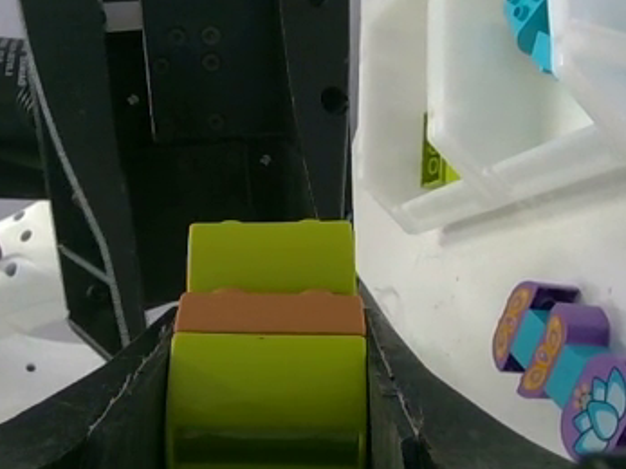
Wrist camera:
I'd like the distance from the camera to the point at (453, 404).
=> Approximately 0.092 m
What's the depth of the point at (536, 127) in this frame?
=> Approximately 0.473 m
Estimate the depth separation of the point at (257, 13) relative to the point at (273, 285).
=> Approximately 0.077 m
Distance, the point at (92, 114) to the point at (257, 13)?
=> Approximately 0.059 m
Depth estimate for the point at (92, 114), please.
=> Approximately 0.182 m
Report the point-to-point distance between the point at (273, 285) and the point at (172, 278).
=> Approximately 0.096 m
